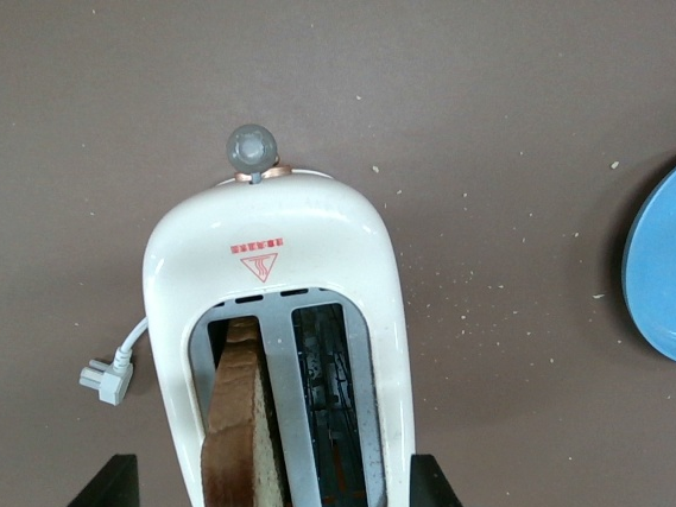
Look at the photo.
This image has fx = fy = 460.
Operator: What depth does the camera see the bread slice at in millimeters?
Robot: 175 millimetres.
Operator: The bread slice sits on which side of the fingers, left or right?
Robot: Left.
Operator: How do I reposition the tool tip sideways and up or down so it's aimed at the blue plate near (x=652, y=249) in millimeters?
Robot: 301 millimetres to the right and 76 millimetres up.
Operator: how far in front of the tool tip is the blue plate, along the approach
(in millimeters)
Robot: 226 millimetres.
